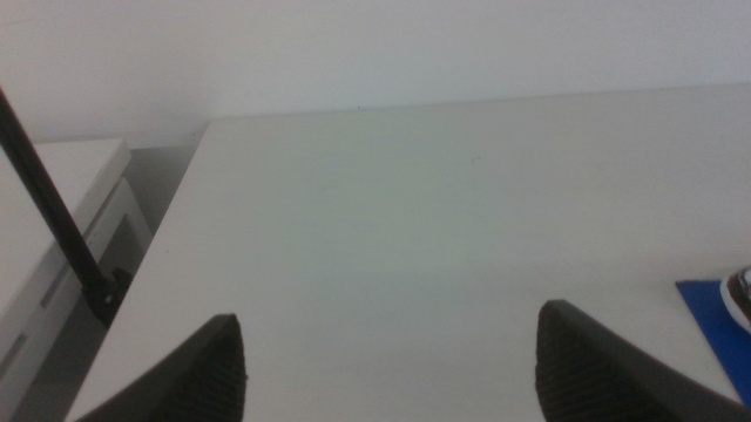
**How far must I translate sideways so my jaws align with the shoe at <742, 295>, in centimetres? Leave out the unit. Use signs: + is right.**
22.0

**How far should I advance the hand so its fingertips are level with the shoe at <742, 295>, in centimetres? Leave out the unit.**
18.5

